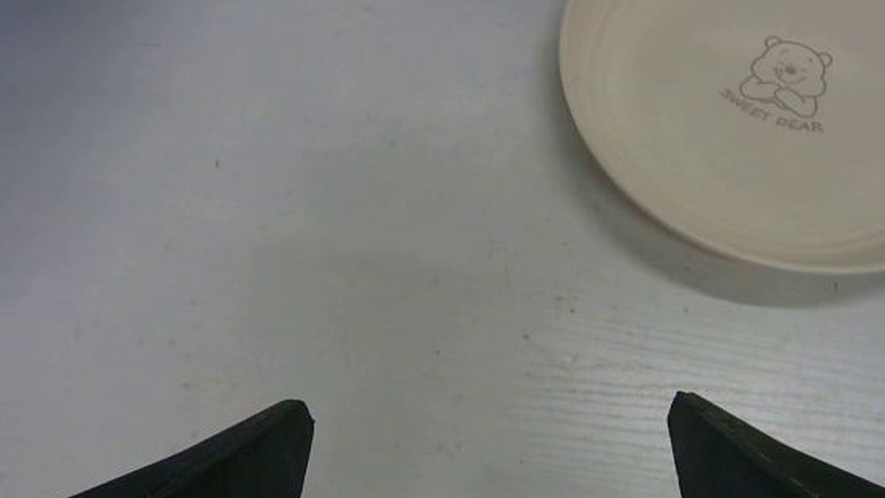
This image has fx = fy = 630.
Operator: check: width of the bear drawing @ (787, 72) < 7 centimeters?
[a] No
[b] Yes
Robot: [b] Yes
Operator: Determine the distance from the round cream plate @ (801, 103) to the bear drawing @ (787, 72).
Robot: 1.7 centimeters.
